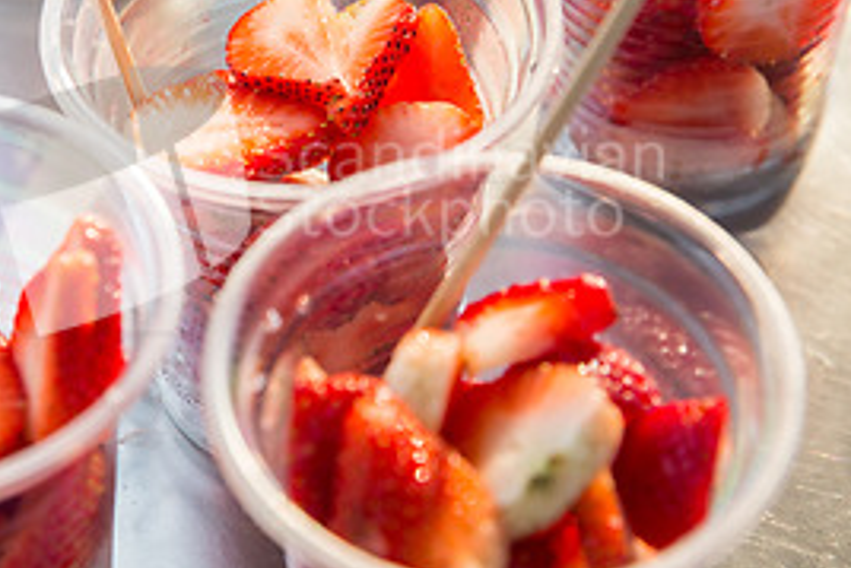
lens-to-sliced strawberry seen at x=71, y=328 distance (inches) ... 13.5
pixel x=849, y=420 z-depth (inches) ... 16.1
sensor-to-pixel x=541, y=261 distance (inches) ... 14.5
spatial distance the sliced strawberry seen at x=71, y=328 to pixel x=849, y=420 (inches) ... 5.3
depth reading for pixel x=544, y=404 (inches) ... 13.3
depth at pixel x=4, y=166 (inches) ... 14.8
